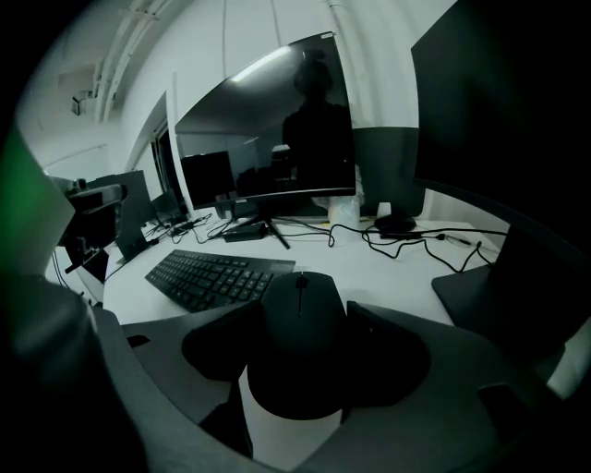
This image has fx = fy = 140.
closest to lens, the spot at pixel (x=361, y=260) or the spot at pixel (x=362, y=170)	the spot at pixel (x=361, y=260)
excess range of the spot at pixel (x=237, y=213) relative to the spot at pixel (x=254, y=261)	31.7 cm
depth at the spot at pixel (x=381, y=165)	30.3 cm
